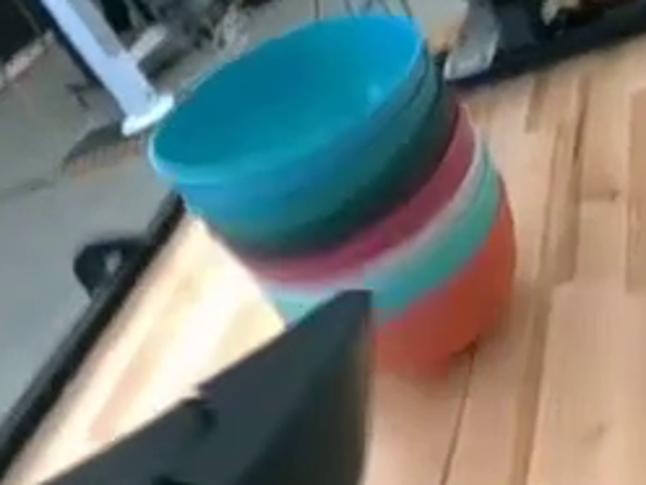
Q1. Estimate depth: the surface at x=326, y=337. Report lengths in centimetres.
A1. 9.2 cm

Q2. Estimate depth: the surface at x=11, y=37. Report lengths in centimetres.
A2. 542.4 cm

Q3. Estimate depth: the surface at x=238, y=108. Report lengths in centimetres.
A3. 48.4 cm

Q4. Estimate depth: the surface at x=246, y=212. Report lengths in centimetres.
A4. 39.5 cm

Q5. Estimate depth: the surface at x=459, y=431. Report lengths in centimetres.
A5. 44.4 cm

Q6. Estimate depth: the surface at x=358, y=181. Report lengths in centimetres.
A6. 38.6 cm

